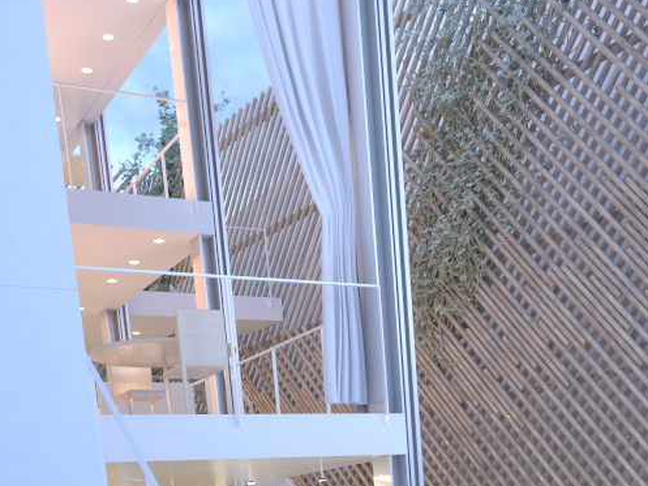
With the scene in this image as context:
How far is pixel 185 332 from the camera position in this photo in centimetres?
447

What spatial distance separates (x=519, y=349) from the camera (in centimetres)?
658

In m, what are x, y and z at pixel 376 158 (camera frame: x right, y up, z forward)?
(0.22, 0.31, 4.96)

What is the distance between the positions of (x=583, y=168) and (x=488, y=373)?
122 centimetres

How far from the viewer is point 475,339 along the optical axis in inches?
272

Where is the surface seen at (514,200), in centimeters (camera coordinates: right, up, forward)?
(108, 23, 677)

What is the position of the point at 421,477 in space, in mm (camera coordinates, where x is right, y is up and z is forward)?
(397, -896, 4620)

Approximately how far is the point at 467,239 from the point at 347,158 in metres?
2.06

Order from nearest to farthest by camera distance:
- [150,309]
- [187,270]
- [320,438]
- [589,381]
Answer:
[320,438]
[589,381]
[150,309]
[187,270]

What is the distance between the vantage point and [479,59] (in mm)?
7144

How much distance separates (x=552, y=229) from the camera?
259 inches

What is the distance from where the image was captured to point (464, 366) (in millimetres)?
6997

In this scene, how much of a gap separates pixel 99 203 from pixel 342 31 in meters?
1.81

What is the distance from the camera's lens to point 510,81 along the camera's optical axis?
270 inches

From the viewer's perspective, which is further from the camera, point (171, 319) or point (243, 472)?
point (171, 319)

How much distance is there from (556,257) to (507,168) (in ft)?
5.76

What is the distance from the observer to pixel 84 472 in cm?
212

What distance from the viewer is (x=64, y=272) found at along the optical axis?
2.21 meters

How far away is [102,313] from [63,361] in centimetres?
609

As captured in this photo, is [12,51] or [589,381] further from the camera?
[589,381]

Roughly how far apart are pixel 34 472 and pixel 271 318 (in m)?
6.76

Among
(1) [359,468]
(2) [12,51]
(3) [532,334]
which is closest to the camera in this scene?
(2) [12,51]

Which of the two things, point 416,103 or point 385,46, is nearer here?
point 385,46
